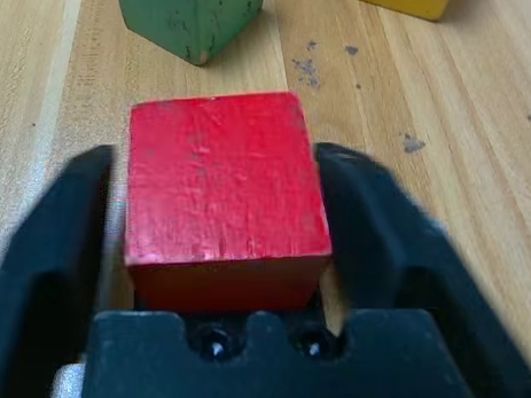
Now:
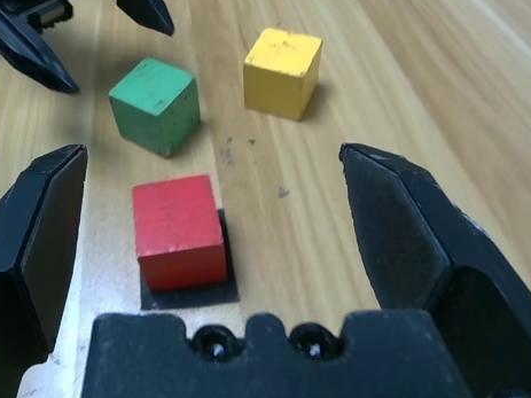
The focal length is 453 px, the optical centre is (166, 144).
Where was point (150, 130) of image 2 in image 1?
[177, 8]
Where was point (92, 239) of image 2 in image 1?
hidden
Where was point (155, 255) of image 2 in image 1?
[170, 263]
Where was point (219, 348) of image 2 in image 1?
on the gripper
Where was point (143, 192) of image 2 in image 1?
[155, 116]
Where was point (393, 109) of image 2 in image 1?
out of view
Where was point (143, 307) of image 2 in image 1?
hidden
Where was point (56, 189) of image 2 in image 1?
on the gripper
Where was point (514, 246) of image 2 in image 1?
out of view
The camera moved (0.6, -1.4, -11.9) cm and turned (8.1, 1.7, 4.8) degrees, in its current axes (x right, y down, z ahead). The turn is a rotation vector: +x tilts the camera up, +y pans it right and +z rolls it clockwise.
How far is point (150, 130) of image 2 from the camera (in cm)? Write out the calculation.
Same point in image 1: (177, 8)
Lens distortion: small
With the camera's turn undone = (177, 8) rotated by (-8.1, -1.7, -4.8) degrees = (155, 75)
Disparity in y = 75 - 130 = -55 px
Pixels from centre = 75 - 144 = -69 px
Depth = (focal length × move down - pixels from centre × move ahead) / disparity = (453 × (-1.4) - (-69) × (-11.9)) / (-55) = (-634.2 - 821.1) / (-55) = -1455.3 / (-55) = 26.5 cm
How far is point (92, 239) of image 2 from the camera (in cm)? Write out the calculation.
Same point in image 1: hidden, so can't triangulate
Depth ≈ 25.2 cm
